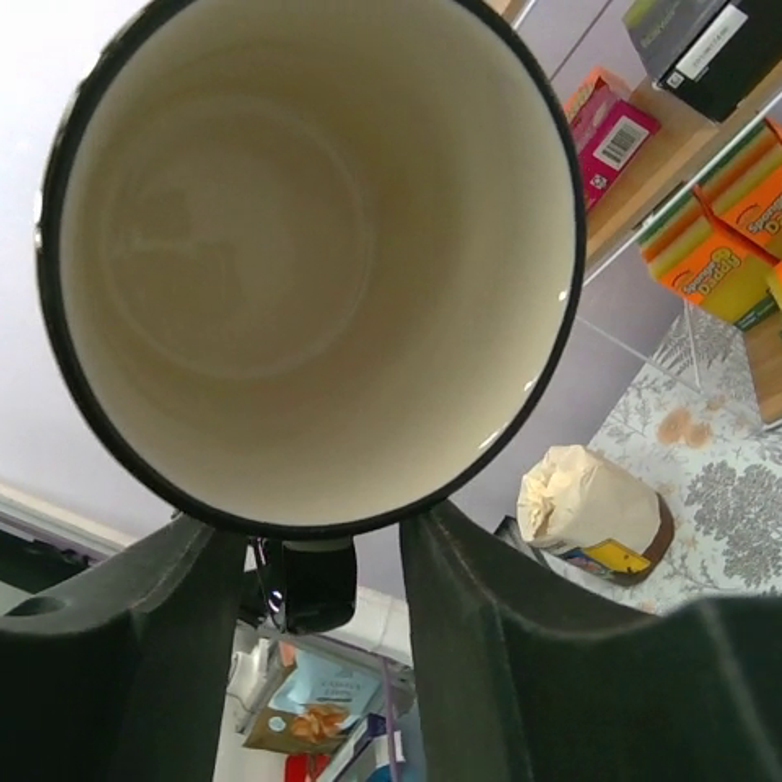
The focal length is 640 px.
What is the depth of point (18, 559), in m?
1.006
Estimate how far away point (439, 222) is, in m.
0.125
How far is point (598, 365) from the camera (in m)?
0.852
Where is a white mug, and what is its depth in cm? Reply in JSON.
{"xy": [313, 227], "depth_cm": 13.4}
